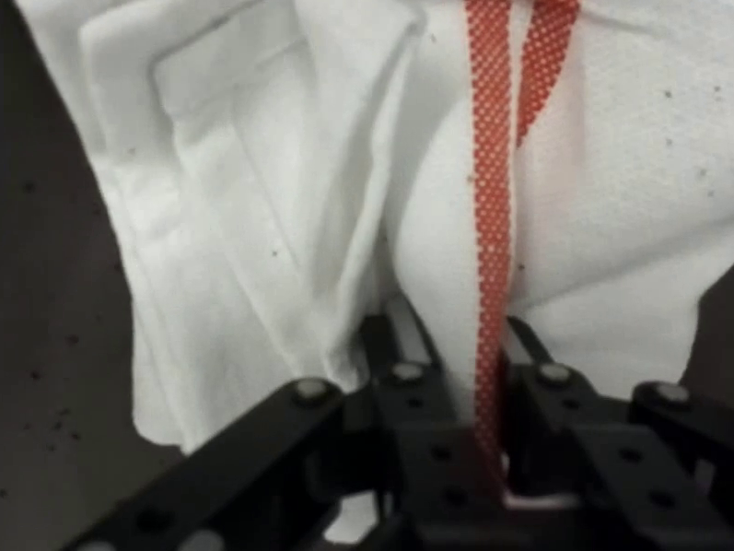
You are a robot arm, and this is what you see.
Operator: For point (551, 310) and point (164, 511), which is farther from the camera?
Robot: Point (551, 310)
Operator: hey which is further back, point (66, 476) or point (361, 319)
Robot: Point (66, 476)
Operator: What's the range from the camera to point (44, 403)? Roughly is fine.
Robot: Around 0.18 meters
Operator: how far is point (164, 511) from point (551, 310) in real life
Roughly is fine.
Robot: Around 0.10 meters
